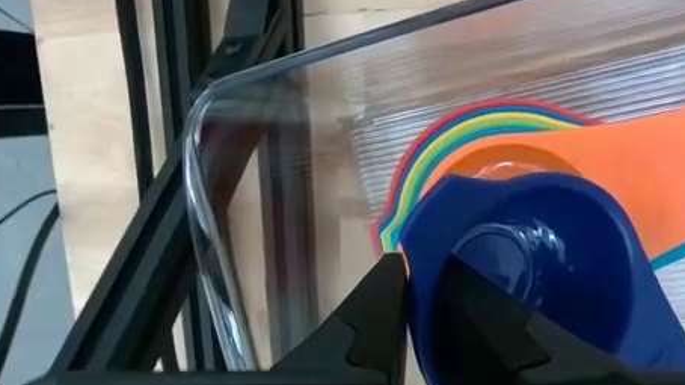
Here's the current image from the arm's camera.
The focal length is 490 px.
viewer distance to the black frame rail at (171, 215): 169mm.
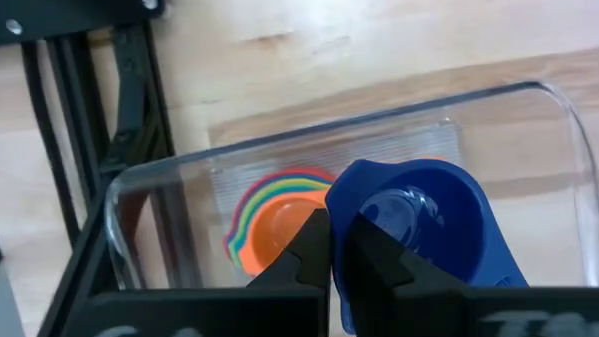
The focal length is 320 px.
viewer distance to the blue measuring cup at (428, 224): 116mm.
